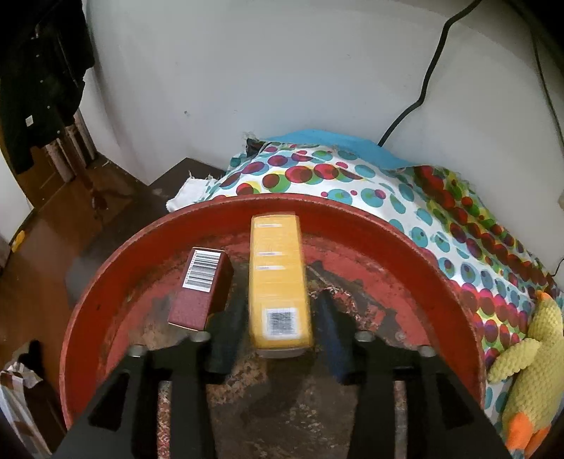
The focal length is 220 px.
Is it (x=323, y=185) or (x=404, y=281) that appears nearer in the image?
(x=404, y=281)

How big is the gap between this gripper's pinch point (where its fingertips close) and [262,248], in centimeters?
3.4

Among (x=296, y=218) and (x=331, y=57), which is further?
(x=331, y=57)

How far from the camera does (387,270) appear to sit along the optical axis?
174 millimetres

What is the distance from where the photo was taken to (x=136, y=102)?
52.2cm

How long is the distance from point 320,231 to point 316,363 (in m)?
0.111

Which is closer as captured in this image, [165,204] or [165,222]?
[165,222]

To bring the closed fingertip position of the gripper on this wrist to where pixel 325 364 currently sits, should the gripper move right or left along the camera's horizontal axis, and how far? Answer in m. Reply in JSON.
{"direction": "right", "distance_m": 0.031}

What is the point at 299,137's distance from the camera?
11.08 inches

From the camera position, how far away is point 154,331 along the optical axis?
14.4 centimetres

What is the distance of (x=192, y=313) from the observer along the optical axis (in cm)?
12.8

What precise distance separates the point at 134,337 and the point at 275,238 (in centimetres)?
14.5

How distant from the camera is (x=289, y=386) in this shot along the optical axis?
125 millimetres

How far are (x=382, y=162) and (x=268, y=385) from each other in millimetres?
258

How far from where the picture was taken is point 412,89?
0.174 meters

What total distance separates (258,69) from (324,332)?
36.2 centimetres

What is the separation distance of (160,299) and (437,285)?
0.227m

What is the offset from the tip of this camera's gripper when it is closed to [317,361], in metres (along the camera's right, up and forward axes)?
(0.025, -0.050, 0.006)

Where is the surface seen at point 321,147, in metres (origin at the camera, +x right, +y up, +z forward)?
(0.050, 0.117, 0.253)

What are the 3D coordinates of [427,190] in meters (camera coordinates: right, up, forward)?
(0.190, 0.063, 0.231)

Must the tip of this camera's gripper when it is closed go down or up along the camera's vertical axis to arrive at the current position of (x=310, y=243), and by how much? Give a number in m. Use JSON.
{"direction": "up", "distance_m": 0.033}

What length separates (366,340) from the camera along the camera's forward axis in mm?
71

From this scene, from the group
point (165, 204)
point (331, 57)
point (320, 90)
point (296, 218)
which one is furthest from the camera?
point (165, 204)

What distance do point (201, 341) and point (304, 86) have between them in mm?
321

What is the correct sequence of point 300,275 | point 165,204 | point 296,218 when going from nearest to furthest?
point 300,275 < point 296,218 < point 165,204

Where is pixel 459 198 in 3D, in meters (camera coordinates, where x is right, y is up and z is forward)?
(0.230, 0.053, 0.206)

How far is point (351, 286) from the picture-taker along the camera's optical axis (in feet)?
0.559
